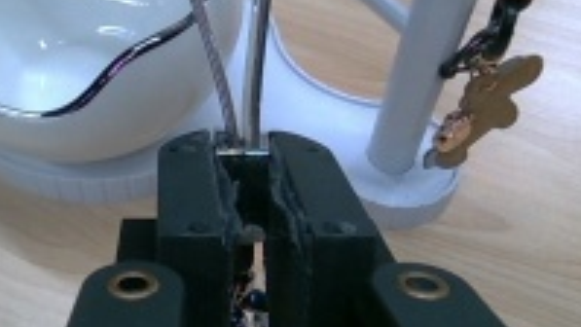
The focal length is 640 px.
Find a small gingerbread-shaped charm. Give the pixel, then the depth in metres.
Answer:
(483, 109), 0.246 metres

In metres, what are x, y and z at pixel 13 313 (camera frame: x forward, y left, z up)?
(0.230, 0.106, -0.058)

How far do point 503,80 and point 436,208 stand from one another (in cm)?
6.1

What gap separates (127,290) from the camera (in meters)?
0.072

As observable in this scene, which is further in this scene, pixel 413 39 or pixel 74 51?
pixel 74 51

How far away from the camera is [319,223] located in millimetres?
83

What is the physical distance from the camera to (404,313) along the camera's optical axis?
7.1 centimetres

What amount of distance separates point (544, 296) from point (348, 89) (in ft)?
0.409

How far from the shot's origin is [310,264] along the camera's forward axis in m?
0.081

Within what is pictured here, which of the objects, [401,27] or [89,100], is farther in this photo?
[401,27]

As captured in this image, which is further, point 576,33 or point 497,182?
point 576,33

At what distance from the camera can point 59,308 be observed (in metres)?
0.234

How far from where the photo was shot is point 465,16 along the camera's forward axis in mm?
214

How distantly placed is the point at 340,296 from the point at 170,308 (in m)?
0.023

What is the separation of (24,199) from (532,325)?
208mm

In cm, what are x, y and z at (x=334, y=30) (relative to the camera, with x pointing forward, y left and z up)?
(34.5, -2.2, 7.1)

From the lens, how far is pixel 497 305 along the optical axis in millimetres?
254

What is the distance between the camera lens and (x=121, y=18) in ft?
0.915
